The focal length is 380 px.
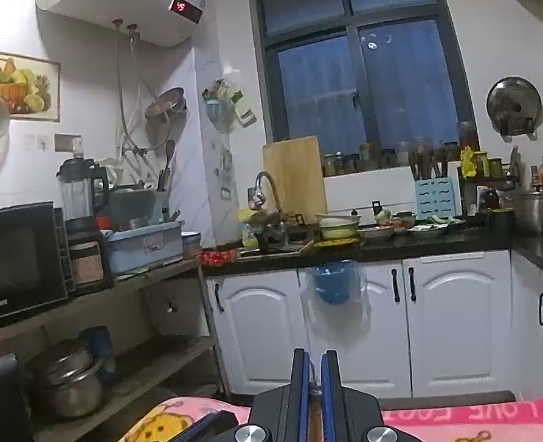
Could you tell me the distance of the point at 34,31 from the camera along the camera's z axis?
1250 millimetres

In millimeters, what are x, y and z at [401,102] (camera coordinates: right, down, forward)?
(688, -664, 1886)

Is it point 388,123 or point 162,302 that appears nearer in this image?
point 162,302

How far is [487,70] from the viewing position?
1574 mm

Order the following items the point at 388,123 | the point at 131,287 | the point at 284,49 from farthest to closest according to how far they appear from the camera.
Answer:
the point at 284,49 > the point at 388,123 > the point at 131,287

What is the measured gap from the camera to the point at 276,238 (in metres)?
1.85

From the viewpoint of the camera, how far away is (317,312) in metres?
1.44

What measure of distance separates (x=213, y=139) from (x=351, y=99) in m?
0.80

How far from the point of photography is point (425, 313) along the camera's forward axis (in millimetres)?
1268

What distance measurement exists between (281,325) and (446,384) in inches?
28.53

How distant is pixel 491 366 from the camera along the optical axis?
1.17 m

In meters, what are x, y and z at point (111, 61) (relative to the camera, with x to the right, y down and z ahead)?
(-0.825, -0.825, 1.664)

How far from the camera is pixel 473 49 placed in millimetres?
1597

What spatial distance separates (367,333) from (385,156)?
0.96m

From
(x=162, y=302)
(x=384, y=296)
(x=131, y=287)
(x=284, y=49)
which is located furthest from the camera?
(x=284, y=49)

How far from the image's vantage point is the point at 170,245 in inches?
59.93

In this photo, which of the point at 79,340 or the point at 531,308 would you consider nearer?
the point at 531,308

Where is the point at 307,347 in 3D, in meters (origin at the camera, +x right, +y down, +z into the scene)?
(0.143, 0.515, 1.465)

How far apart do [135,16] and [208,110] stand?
2.248 ft

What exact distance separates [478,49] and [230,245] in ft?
5.54

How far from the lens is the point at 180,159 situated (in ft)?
6.39

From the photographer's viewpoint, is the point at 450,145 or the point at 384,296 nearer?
the point at 384,296

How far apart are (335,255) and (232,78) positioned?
1324mm
